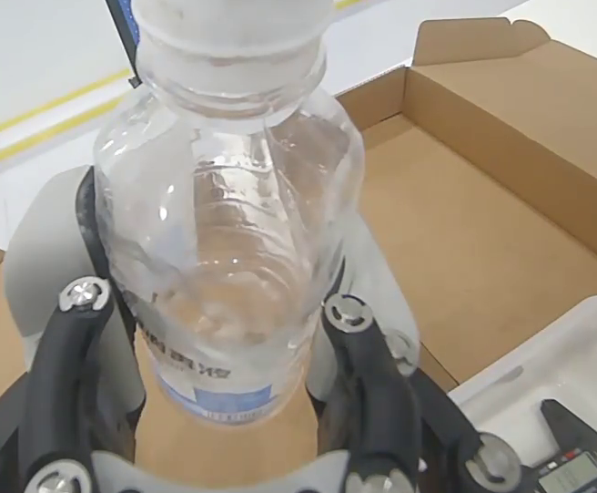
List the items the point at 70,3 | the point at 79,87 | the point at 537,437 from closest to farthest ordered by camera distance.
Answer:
the point at 537,437 < the point at 70,3 < the point at 79,87

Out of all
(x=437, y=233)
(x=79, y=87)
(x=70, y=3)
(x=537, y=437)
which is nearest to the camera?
(x=537, y=437)

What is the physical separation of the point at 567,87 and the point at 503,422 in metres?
0.407

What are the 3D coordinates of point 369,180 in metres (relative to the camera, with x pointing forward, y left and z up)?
(0.500, -0.079, 0.073)

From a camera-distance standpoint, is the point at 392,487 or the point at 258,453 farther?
the point at 258,453

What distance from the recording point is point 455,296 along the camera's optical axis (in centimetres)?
41.1

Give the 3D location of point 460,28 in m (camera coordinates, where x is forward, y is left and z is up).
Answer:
(0.544, -0.199, 0.266)

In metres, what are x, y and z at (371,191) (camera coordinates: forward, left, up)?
(0.490, -0.079, 0.060)

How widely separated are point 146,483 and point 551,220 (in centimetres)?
46.9

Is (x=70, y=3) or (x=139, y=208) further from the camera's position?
(x=70, y=3)

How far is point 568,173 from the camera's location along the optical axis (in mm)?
412

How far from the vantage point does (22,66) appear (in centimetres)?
190.9

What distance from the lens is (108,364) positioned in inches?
3.58

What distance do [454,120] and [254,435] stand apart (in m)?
0.380

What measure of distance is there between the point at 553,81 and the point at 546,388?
0.379m

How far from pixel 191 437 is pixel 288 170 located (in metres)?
0.321

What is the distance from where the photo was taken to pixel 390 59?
2.114m

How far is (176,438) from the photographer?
13.68 inches

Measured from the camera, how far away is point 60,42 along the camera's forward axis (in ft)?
6.372

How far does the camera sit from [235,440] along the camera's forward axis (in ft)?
1.133

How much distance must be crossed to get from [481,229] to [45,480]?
0.448m

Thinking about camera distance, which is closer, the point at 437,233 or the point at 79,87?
the point at 437,233

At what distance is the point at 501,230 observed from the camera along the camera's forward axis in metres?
0.450
